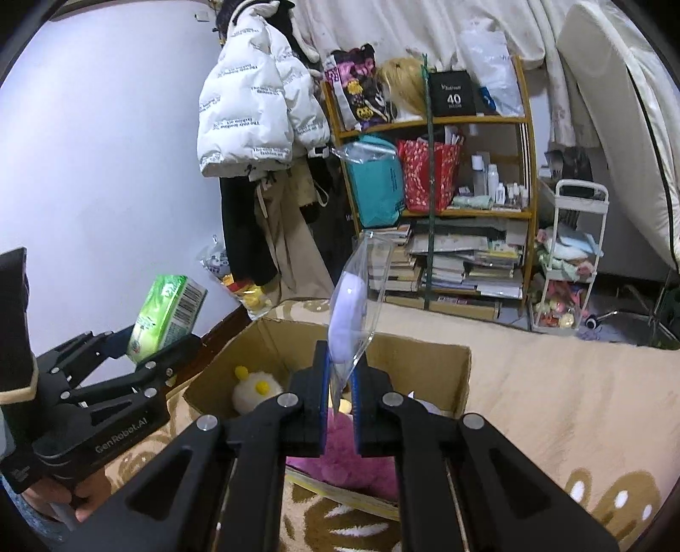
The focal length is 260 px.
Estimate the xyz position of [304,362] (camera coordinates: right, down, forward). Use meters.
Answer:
(-0.043, 0.102, 0.320)

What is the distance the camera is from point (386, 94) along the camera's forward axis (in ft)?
2.546

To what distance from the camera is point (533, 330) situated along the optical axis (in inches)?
29.25

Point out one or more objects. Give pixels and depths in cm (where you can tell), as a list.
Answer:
- beige patterned carpet [552, 403]
- small white trolley [569, 263]
- box [424, 361]: 23.0 cm

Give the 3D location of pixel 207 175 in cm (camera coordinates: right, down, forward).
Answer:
(-38.2, -30.9, 64.8)

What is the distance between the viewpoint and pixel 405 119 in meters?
0.776

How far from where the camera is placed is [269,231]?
3.256ft

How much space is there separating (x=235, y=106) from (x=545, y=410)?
918 millimetres

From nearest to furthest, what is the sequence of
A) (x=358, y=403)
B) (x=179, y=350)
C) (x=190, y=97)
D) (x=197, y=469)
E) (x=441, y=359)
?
(x=197, y=469) → (x=358, y=403) → (x=179, y=350) → (x=441, y=359) → (x=190, y=97)

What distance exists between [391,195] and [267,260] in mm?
538

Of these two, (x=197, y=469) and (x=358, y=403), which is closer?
(x=197, y=469)

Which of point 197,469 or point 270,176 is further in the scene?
point 270,176

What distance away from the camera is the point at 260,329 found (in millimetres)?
309

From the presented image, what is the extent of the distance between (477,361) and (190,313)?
340mm

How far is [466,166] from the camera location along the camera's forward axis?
874mm

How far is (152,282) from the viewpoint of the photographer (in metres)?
0.879

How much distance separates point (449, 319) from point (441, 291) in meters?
0.622

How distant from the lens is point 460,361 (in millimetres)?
211
